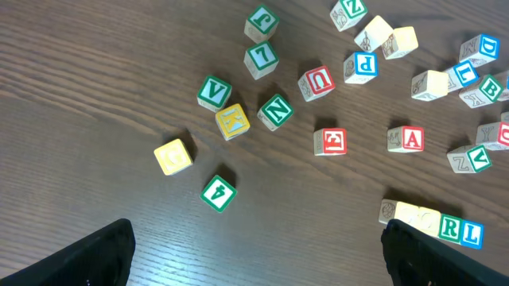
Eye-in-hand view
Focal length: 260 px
What's the range from the camera to the yellow-edged block seen at (172, 155)? Answer in centimetres. Tell me briefly.
Depth: 27.5 cm.
Any idea how wide the yellow-edged block seen at (172, 155) is? Answer in centimetres. Tell me briefly.
Around 3.0 cm across.
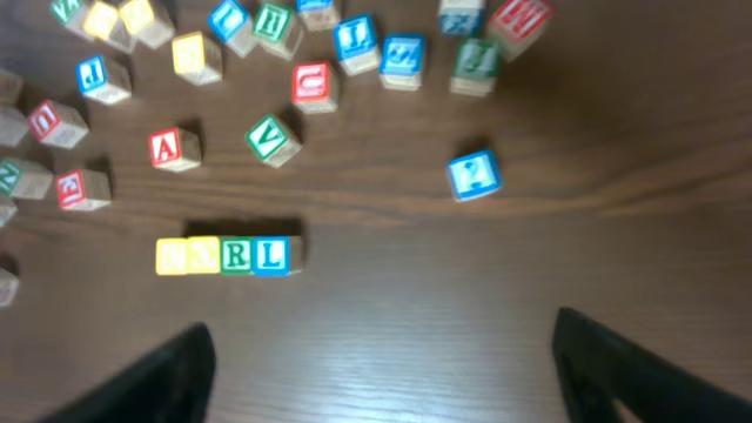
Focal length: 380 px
What's the range from the camera to the yellow-edged block seen at (202, 244)? Answer in centimetres. Tell me briefly.
Depth: 31.6 cm.
Any idea how wide the blue block seen at (476, 181) is? Answer in centimetres. Tell me briefly.
Around 3.6 cm across.
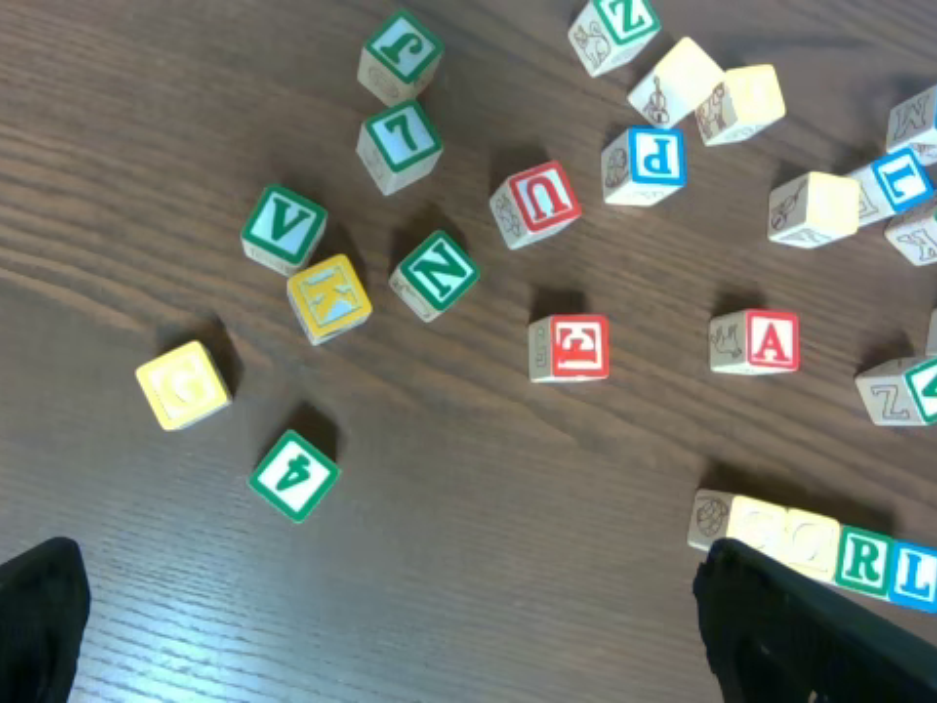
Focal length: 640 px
What's the range from the camera to the yellow-edged block seen at (180, 379)? Answer in centimetres. Tell me briefly.
Depth: 27.4 cm.
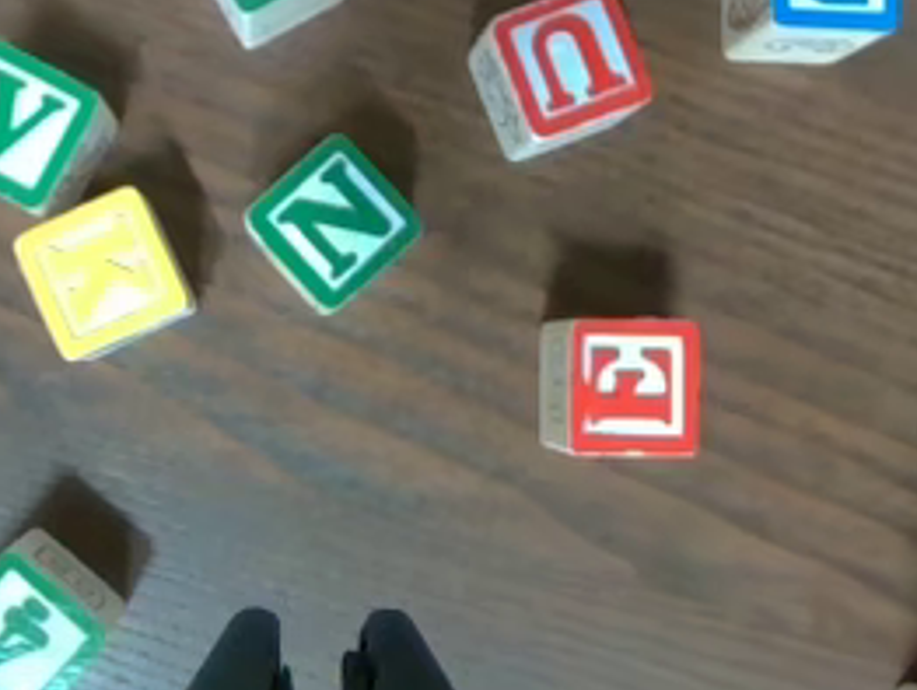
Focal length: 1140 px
What's the range from the camera to the yellow-edged block seen at (96, 257)? Answer in centimetres. Tell me briefly.
Depth: 25.1 cm.
